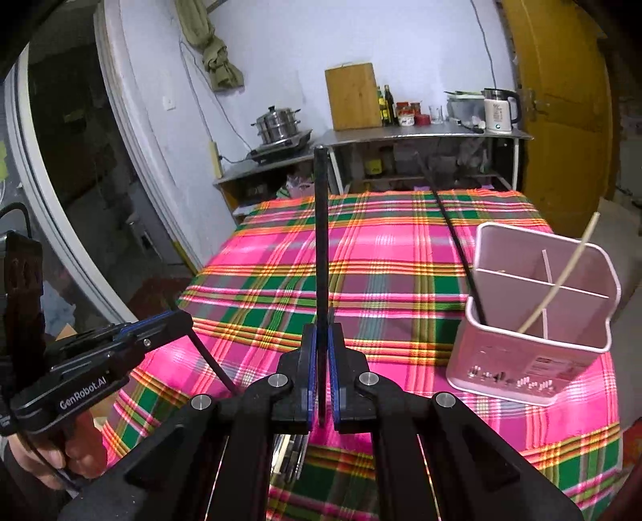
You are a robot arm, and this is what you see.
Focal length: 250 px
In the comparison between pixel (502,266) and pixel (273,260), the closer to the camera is pixel (502,266).
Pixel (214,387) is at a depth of 0.284 metres.
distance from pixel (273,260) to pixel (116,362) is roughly 0.391 metres
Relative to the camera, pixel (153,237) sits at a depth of 1.777 metres.
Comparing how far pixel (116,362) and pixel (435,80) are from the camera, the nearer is pixel (116,362).
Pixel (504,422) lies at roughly 0.156 metres from the camera.
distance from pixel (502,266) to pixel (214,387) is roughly 0.369 metres
